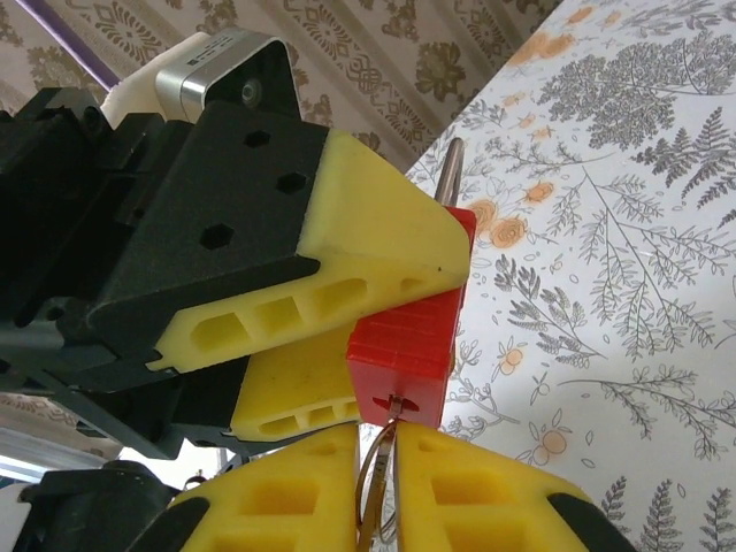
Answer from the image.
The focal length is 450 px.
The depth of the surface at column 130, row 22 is 42 cm.
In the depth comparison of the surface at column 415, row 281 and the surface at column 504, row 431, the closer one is the surface at column 415, row 281.
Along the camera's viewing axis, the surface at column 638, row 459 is 21 cm out.
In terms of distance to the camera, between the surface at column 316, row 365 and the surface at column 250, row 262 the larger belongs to the surface at column 316, row 365.
